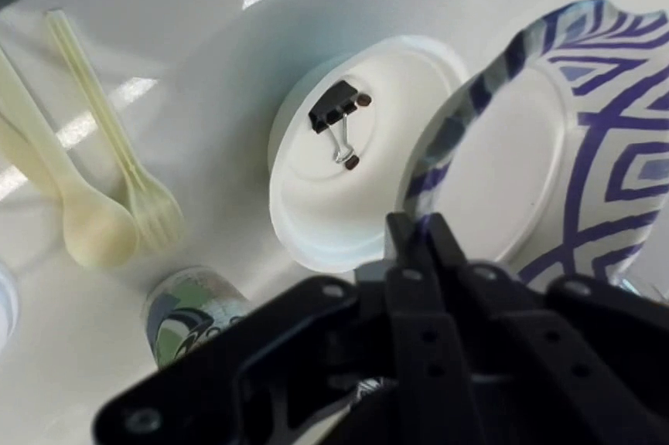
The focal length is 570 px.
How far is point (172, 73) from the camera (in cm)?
30.1
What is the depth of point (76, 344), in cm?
34.6
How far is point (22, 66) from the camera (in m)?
0.259
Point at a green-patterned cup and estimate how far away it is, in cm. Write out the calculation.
Location: (196, 314)
Endpoints: (146, 333), (229, 282)
Span in the image = sqrt((229 - 146)^2 + (333 - 282)^2) = 97 px
Physical span ≈ 5.8 cm
Depth = focal length * physical span / span in the image = 570 * 5.8 / 97 = 34.1 cm
